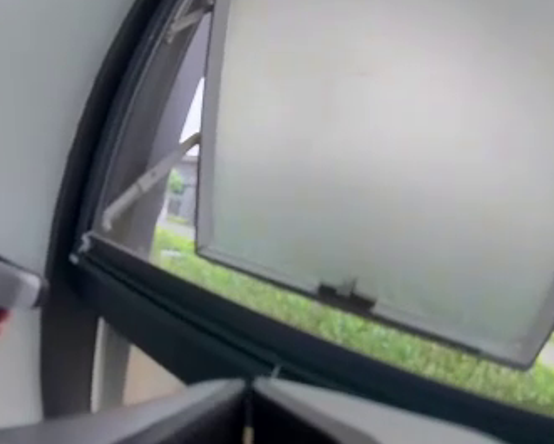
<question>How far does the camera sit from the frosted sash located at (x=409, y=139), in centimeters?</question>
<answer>About 43.2 centimeters</answer>
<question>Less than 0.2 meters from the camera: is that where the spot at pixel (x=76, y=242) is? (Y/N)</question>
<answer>N</answer>
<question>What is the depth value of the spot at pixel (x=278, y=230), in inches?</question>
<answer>About 22.6 inches</answer>
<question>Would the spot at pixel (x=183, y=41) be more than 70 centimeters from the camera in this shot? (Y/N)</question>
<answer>N</answer>
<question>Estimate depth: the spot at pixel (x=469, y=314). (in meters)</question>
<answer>About 0.395 meters</answer>
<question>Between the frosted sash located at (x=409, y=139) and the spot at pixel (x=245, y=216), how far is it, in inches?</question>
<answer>About 15.2 inches</answer>
